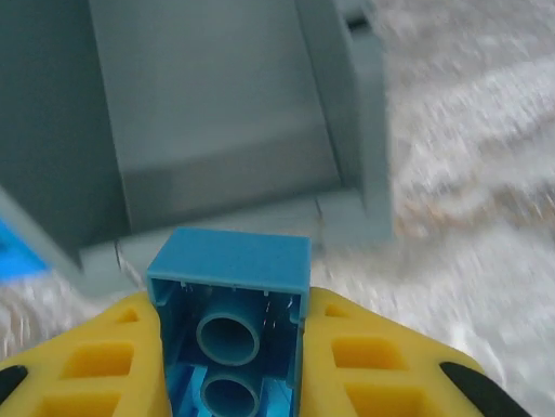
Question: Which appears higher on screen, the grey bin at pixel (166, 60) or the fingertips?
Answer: In the picture, the grey bin at pixel (166, 60) appears higher than the fingertips.

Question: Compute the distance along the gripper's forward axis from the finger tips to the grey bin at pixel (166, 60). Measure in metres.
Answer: 0.20 metres along the approach axis.

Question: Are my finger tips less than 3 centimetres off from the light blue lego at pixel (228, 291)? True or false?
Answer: true

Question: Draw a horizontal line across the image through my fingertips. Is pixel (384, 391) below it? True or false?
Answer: True.

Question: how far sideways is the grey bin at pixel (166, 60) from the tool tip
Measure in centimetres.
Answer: About 4 centimetres to the left.

